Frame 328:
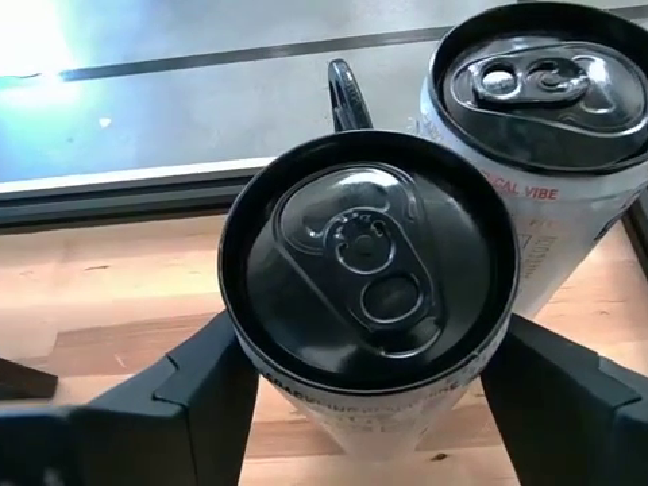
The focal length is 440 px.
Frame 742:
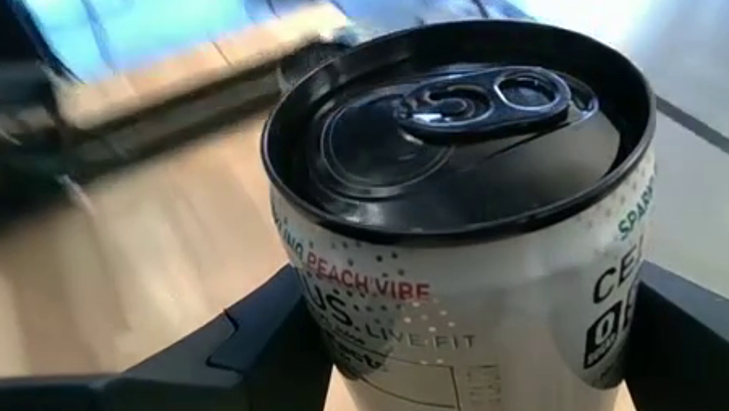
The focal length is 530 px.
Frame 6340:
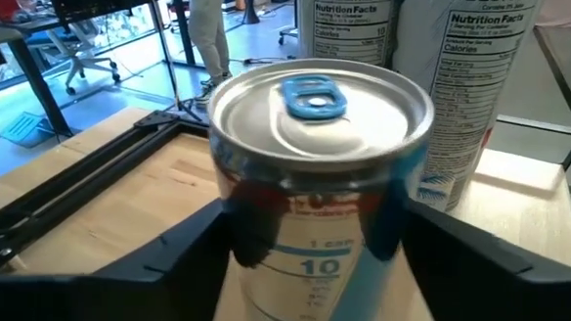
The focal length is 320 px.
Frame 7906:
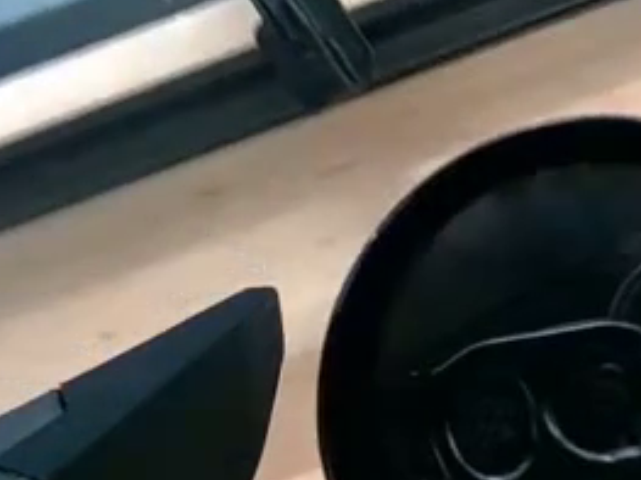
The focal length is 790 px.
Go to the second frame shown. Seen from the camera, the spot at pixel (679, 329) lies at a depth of 7.2 cm.
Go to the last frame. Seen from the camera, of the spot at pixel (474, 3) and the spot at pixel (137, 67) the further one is the spot at pixel (137, 67).
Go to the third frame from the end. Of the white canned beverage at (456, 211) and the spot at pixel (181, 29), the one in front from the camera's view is the white canned beverage at (456, 211).
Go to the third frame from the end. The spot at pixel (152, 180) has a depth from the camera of 52.4 cm.
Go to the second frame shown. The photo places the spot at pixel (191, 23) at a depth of 250.4 cm.
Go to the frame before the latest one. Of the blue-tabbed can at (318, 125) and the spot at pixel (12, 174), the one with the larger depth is the spot at pixel (12, 174).
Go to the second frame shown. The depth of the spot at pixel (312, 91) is 8.6 cm.
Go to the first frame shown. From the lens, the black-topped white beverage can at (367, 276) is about 7.7 cm away.
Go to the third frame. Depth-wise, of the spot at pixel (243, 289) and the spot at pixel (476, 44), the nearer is the spot at pixel (243, 289).
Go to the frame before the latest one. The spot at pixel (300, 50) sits 17.7 cm from the camera.
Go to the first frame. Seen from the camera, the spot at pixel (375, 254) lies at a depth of 7.9 cm.
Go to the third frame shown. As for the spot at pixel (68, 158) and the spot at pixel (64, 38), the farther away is the spot at pixel (64, 38).
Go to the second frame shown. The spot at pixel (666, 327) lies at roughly 7.6 cm from the camera.
